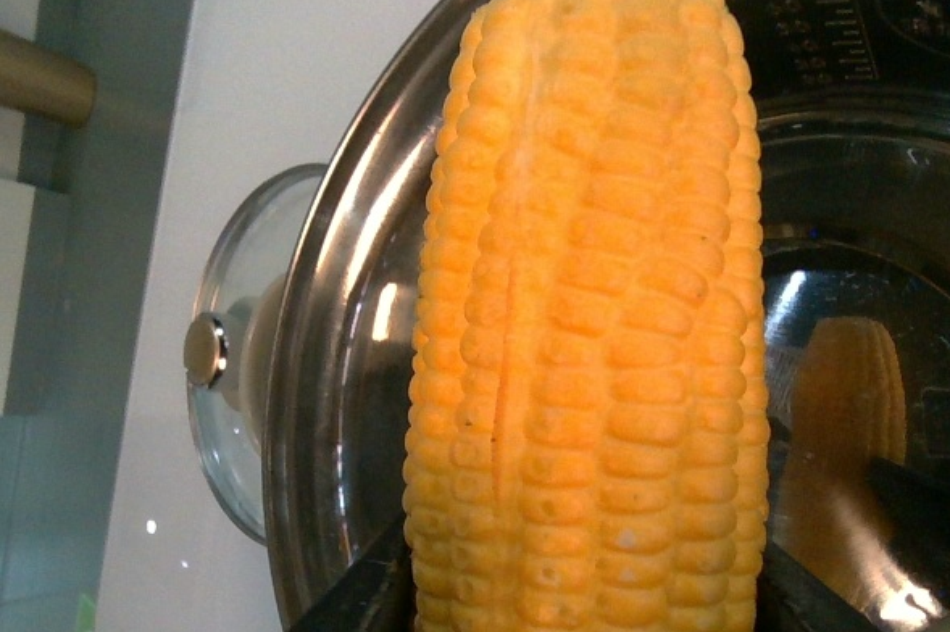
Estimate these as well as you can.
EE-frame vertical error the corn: 1.3 inches up
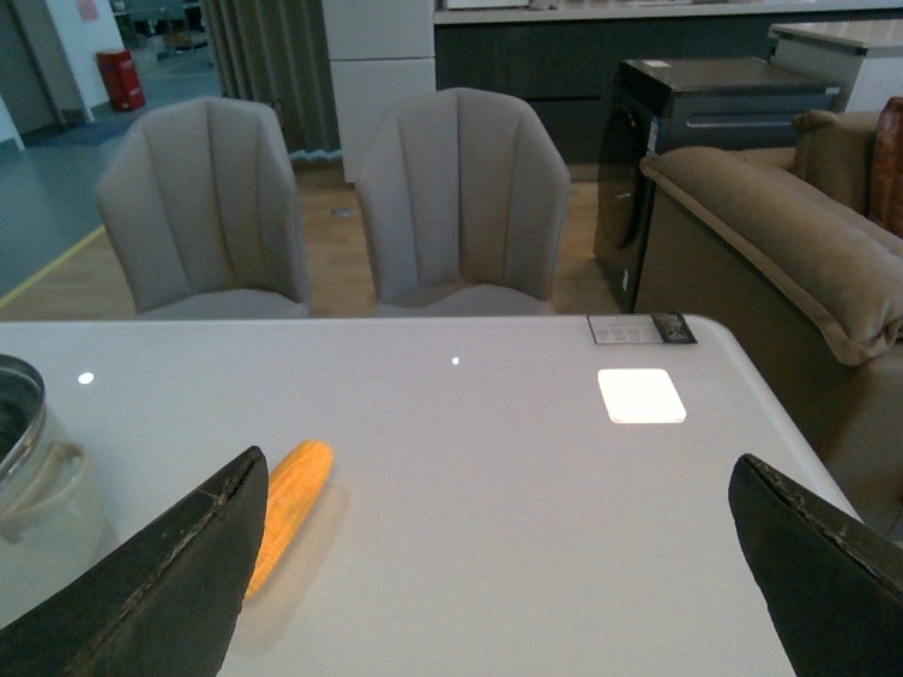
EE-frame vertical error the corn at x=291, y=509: 11.3 inches down
